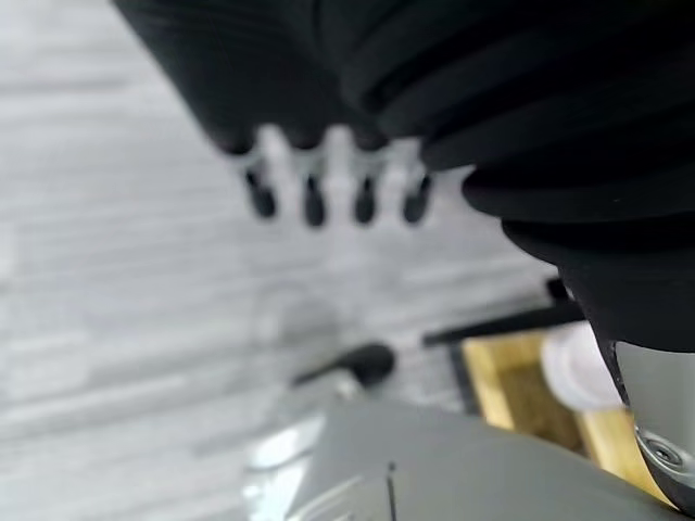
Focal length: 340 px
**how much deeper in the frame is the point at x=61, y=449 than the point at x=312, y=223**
0.320 m

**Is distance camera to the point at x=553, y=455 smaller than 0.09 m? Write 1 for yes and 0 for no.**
0

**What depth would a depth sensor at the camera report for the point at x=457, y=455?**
0.156 m

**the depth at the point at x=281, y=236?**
0.629 m

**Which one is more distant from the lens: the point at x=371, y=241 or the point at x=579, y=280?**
the point at x=371, y=241

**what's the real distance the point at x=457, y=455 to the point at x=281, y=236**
0.532 m

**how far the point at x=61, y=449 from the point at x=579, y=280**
0.668 m

